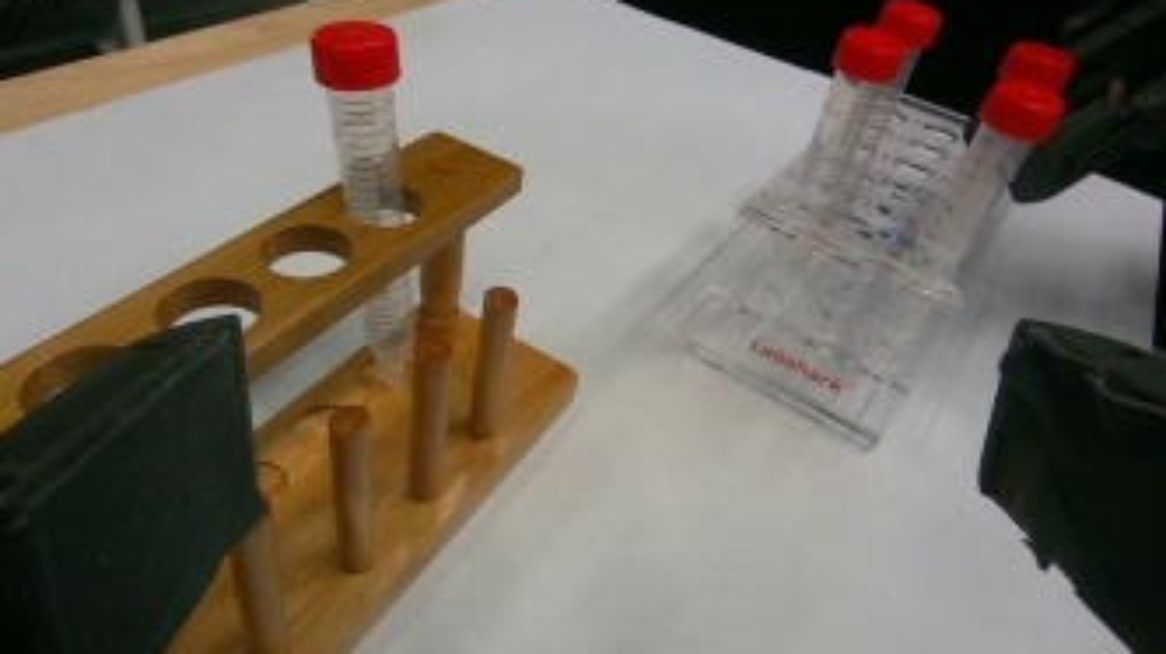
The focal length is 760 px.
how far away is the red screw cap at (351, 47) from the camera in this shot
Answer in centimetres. 17.7 centimetres.
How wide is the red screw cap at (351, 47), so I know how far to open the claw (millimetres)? 20 millimetres.
